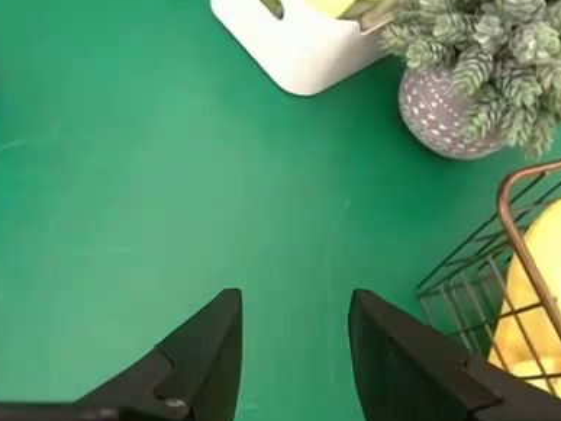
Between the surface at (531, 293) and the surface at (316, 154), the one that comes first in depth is the surface at (531, 293).
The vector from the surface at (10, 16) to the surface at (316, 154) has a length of 24.3 centimeters.
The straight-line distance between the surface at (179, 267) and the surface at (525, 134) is 22.3 centimeters.
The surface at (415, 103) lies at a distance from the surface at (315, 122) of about 7.1 centimeters.
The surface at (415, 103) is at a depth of 34.5 centimeters.
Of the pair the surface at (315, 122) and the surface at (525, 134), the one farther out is the surface at (315, 122).
